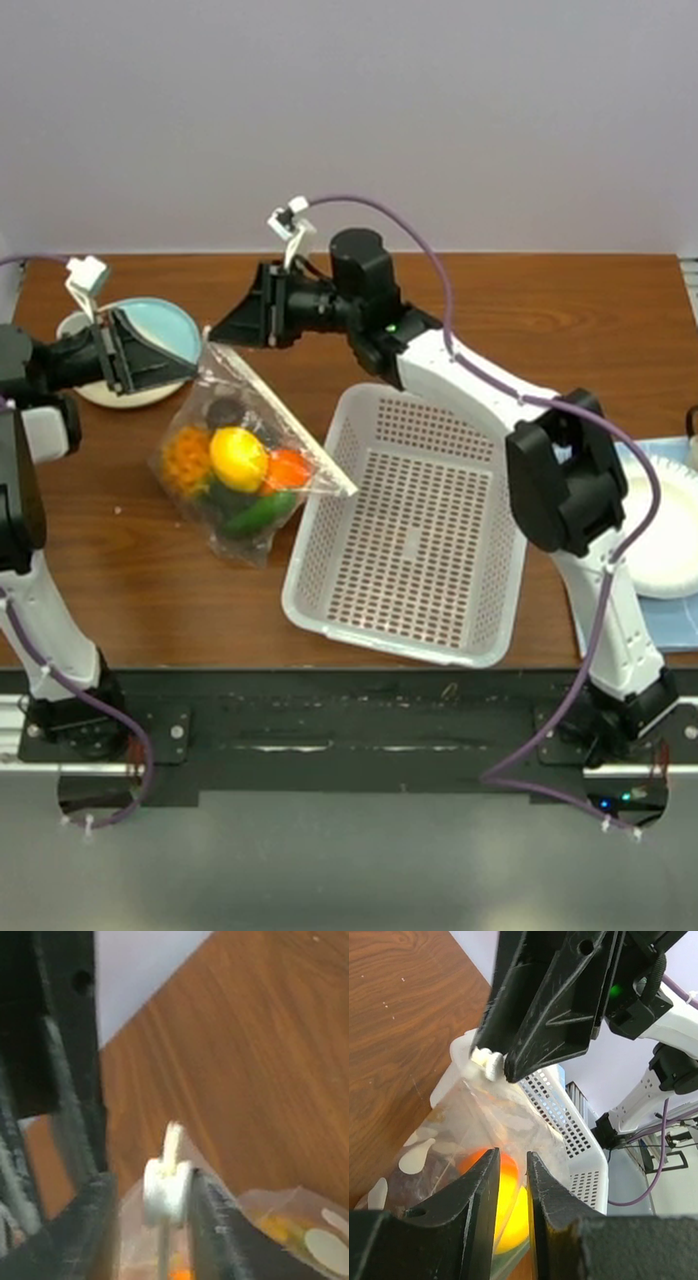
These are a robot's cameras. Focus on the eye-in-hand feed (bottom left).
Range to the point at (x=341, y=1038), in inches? The depth is 16.0 inches.
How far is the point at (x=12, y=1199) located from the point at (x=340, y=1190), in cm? 23.0 centimeters
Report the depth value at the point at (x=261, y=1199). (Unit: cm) That's 40.1 centimeters.
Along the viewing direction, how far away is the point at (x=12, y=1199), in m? About 0.189 meters.
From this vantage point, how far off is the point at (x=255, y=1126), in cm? 43.3 centimeters or so.
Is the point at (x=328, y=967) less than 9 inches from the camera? no
